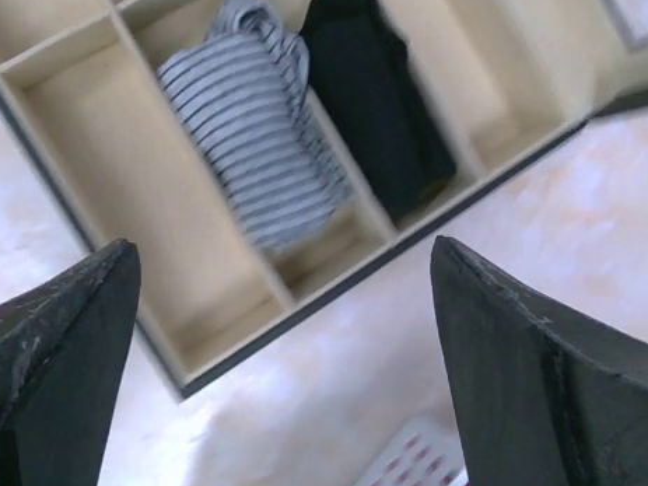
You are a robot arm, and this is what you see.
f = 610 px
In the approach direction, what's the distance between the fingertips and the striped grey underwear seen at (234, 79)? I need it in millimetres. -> 121mm
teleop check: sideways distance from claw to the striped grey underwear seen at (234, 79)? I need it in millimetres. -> left 26mm
